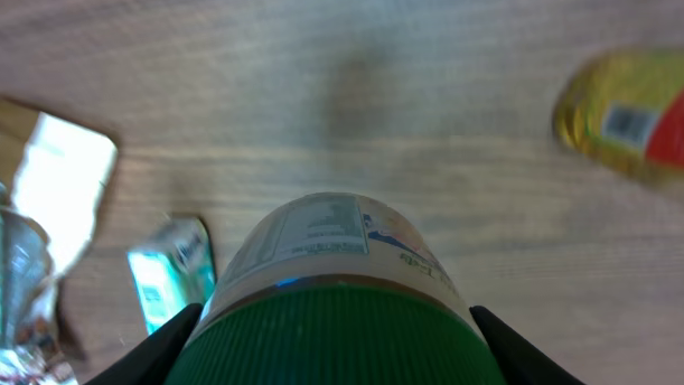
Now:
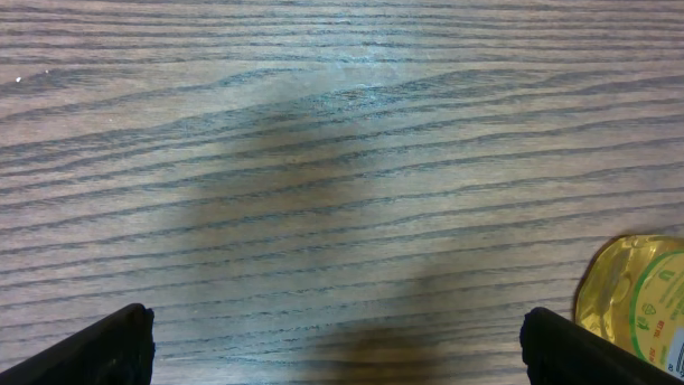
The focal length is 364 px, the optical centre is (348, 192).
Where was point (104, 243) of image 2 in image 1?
[222, 60]
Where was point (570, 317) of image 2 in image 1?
[549, 124]
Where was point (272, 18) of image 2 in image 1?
out of view
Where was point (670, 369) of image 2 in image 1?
[599, 136]
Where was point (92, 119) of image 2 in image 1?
out of view
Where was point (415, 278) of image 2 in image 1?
[434, 89]
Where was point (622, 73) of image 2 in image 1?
out of view
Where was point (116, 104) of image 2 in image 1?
out of view
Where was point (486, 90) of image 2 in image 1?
out of view
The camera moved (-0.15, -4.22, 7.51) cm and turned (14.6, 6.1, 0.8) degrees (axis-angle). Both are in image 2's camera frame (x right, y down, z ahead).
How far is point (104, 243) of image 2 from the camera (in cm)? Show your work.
Match in image 1: (222, 60)
Lens distortion: small
Corrected for the turn = (222, 60) rotated by (-14.6, -6.1, -0.8) degrees = (184, 157)
Disparity in y = 157 - 243 = -86 px
Pixels from centre = 157 - 192 = -35 px
Depth = (focal length * move down - pixels from centre * move ahead) / disparity = (364 * (-4.22) - (-35) * 7.51) / (-86) = (-1536.08 - (-262.85)) / (-86) = -1273.23 / (-86) = 14.8 cm
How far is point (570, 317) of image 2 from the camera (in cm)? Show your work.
Match in image 1: (549, 124)
Lens distortion: small
Corrected for the turn = (549, 124) rotated by (-14.6, -6.1, -0.8) degrees = (498, 216)
Disparity in y = 216 - 317 = -101 px
Pixels from centre = 216 - 192 = 24 px
Depth = (focal length * move down - pixels from centre * move ahead) / disparity = (364 * (-4.22) - 24 * 7.51) / (-101) = (-1536.08 - 180.24) / (-101) = -1716.32 / (-101) = 17.0 cm
